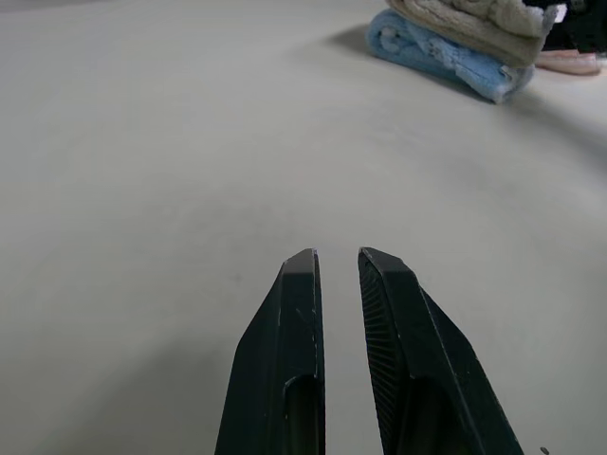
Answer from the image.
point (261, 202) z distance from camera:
18.7 cm
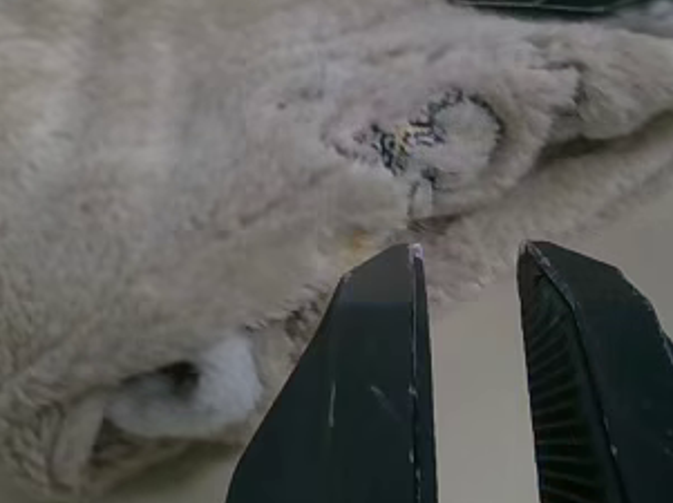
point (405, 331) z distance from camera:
7.7 cm
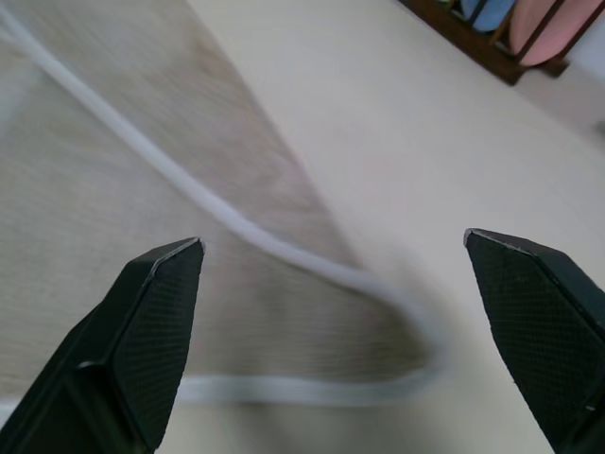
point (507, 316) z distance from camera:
8.3 cm
